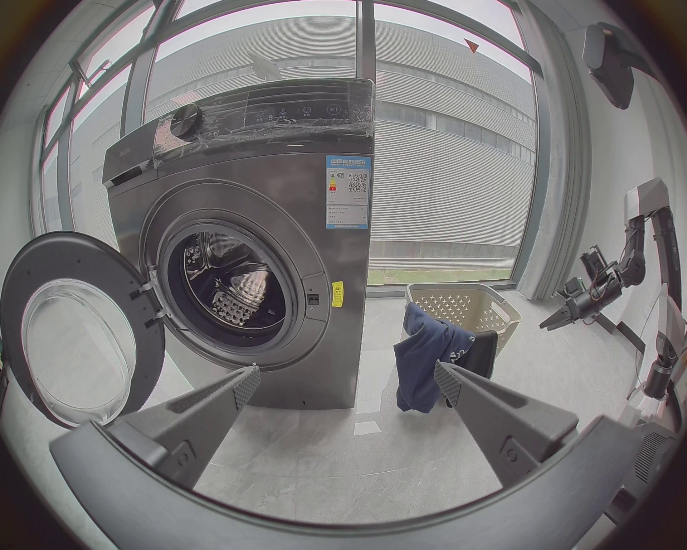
**Can you tell me which is farther away, the point at (244, 342) or the point at (337, 294)?**
The farther one is the point at (244, 342).

**Find the distance between the point at (396, 332) and the camera.**
Roughly 906 mm.

**is the point at (260, 181) nearer to camera compared to the point at (501, 240)
Return a boolean.**
True

**Camera-to-point at (357, 396) range?**
Close to 599 mm.

**In this image, is the point at (352, 185) over 200 mm away from the camera? Return a boolean.**
True

**Estimate how far the point at (244, 342) lies from the point at (260, 181) in the physical scene.**
They're about 375 mm apart.

